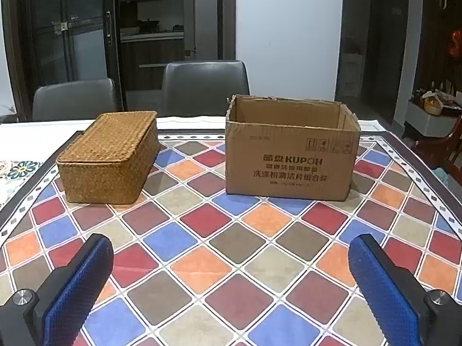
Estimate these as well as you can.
Comparing the lidded woven basket with the tablecloth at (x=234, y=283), the object at greater depth is the lidded woven basket.
The depth at the open-topped cardboard box is 48.7 centimeters.
The physical width of the open-topped cardboard box comes out to 23.3 centimeters.
